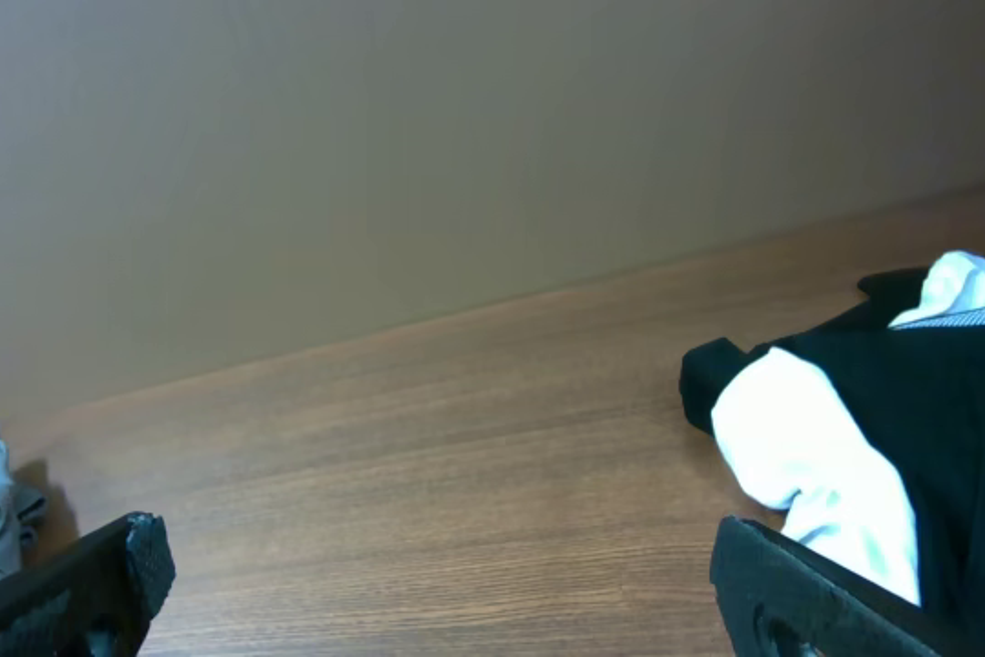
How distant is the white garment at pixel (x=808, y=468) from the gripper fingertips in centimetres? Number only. 26.1
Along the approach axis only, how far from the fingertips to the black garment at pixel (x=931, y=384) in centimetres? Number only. 20.9
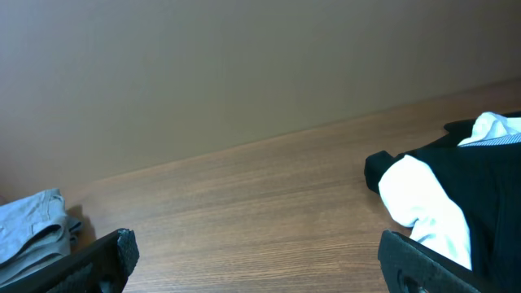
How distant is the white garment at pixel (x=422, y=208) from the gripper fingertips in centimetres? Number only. 26.1
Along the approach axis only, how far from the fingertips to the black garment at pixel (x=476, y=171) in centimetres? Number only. 20.8
